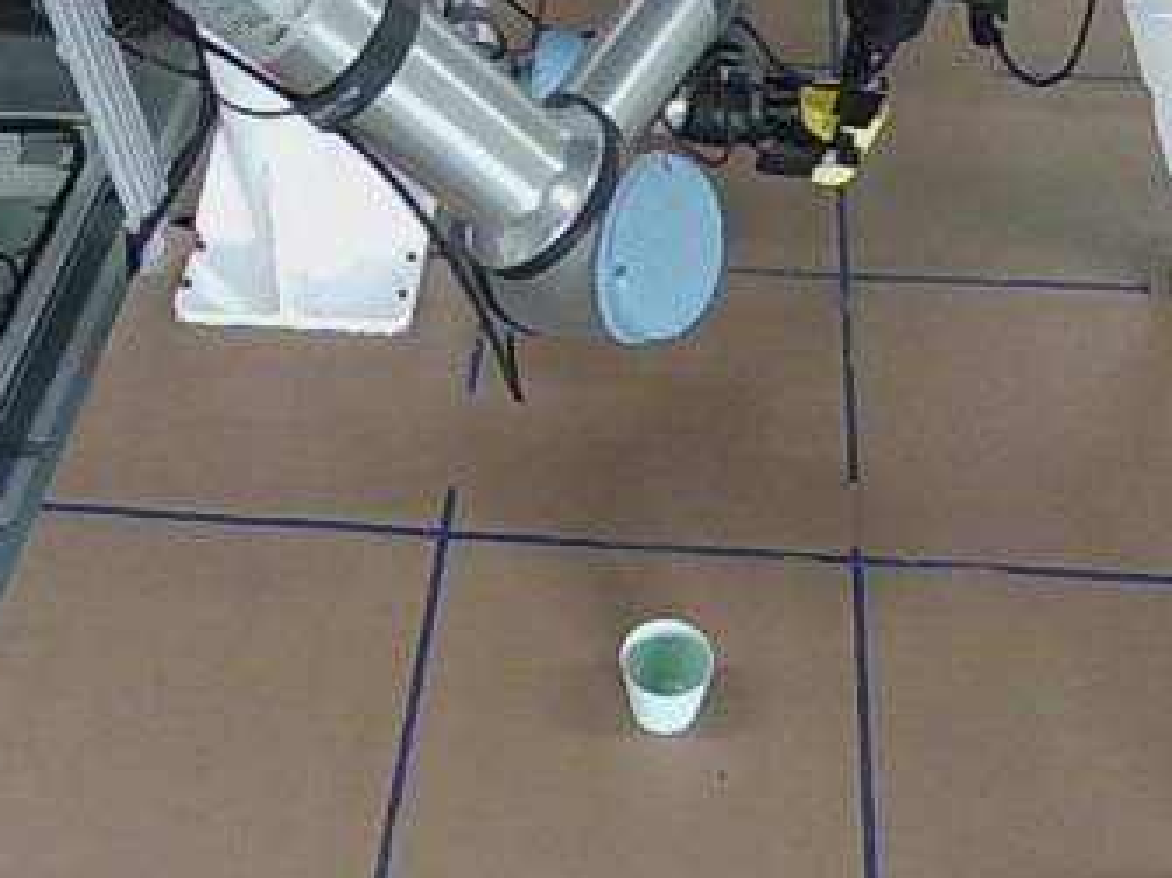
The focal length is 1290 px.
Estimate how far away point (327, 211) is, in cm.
138.4
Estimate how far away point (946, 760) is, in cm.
111.9
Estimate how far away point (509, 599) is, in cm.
120.8
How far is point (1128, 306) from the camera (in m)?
1.44
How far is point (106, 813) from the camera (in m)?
1.08
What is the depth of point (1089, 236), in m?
1.50
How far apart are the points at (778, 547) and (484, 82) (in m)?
0.61
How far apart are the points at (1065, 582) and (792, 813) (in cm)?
36.3
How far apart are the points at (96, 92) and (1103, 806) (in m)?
1.18
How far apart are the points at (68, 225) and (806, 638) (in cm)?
205.7
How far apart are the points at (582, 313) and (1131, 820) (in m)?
0.64
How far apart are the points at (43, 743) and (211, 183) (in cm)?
65.1
